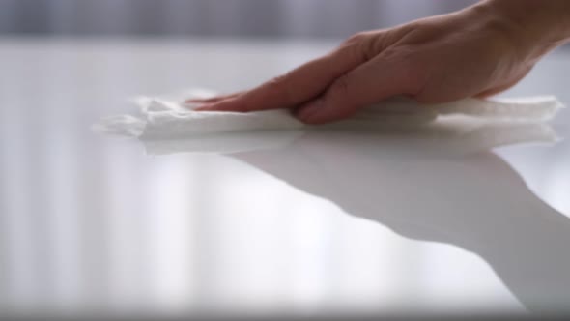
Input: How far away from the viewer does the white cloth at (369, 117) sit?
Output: 46.4 cm
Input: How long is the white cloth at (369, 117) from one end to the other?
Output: 23.0 cm
